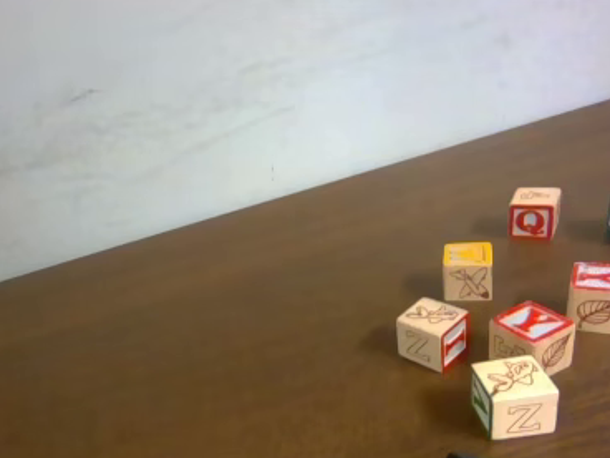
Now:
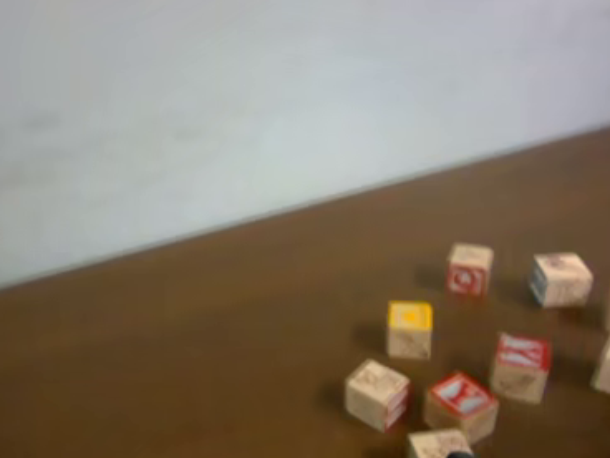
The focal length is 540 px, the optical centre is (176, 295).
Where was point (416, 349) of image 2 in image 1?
[476, 288]
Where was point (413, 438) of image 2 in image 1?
[476, 366]
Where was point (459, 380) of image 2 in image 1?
[527, 308]
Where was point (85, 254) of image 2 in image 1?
[121, 234]
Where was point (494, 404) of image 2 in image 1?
[571, 327]
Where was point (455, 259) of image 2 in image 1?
[516, 201]
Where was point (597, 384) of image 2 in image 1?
out of view
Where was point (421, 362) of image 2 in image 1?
[483, 302]
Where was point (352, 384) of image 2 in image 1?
[402, 320]
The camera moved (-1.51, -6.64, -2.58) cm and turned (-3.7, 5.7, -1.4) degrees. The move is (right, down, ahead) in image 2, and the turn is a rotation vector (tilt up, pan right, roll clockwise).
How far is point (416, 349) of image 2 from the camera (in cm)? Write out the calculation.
Same point in image 1: (476, 288)
Lens distortion: small
Corrected for the turn = (476, 288) rotated by (3.7, -5.7, 1.4) degrees = (410, 261)
Disparity in y = 261 − 349 = -88 px
Pixels from centre = 261 − 295 = -34 px
Depth = (focal length × move down − pixels from centre × move ahead) ÷ disparity = (540 × (-6.64) − (-34) × (-2.58)) ÷ (-88) = (-3585.6 − 87.72) ÷ (-88) = -3673.32 ÷ (-88) = 41.7 cm
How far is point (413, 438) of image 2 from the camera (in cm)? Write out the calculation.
Same point in image 1: (476, 366)
Lens distortion: small
Corrected for the turn = (476, 366) rotated by (3.7, -5.7, 1.4) degrees = (406, 334)
Disparity in y = 334 − 438 = -104 px
Pixels from centre = 334 − 295 = 39 px
Depth = (focal length × move down − pixels from centre × move ahead) ÷ disparity = (540 × (-6.64) − 39 × (-2.58)) ÷ (-104) = (-3585.6 − (-100.62)) ÷ (-104) = -3484.98 ÷ (-104) = 33.5 cm
